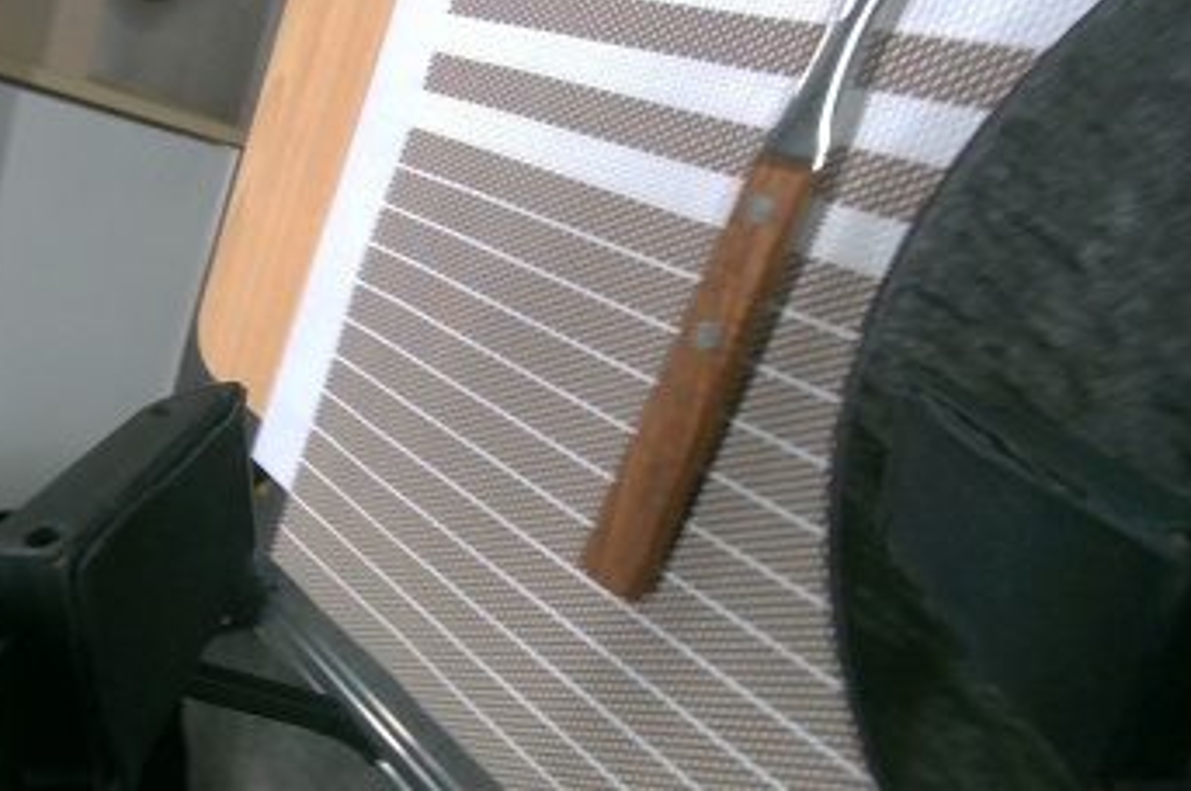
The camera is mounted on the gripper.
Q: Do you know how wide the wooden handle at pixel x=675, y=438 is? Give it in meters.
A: 0.015 meters
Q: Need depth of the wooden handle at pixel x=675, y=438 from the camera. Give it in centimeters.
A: 15.9 centimeters
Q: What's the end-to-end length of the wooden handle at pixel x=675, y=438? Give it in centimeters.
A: 9.7 centimeters
